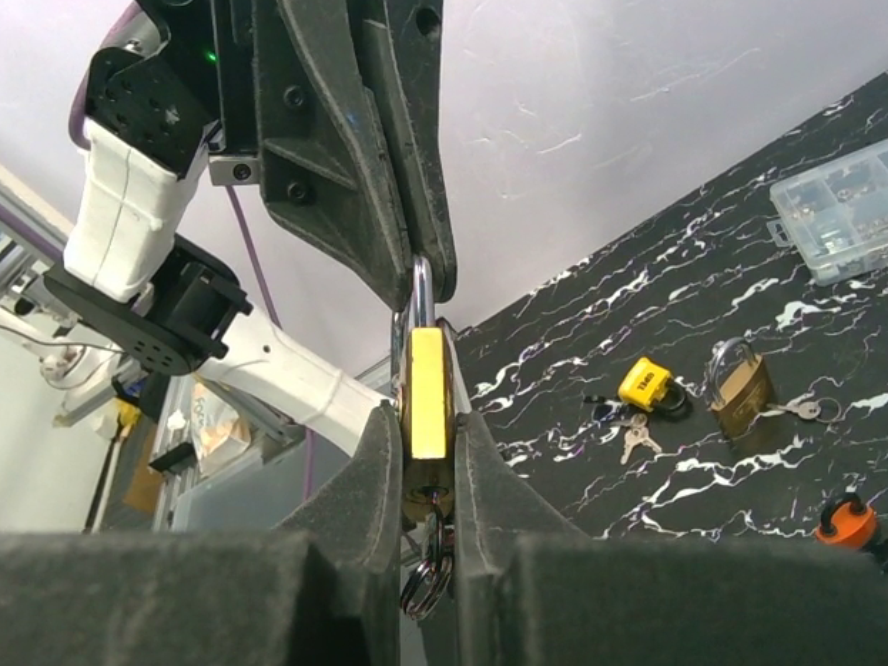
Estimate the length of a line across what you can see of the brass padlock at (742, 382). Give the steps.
Real span ≈ 5.5 cm
Endpoints: (710, 399), (765, 372)
Apparent span = √((765 - 710)² + (399 - 372)²) = 61 px
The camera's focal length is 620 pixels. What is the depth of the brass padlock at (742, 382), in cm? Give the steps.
Distance = focal length × real span / apparent span = 620 × 5.5 / 61 = 55.9 cm
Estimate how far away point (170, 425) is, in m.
1.107
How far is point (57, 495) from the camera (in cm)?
251.5
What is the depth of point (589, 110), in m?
0.761
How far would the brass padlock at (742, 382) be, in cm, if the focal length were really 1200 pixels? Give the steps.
Distance = focal length × real span / apparent span = 1200 × 5.5 / 61 = 108.2 cm
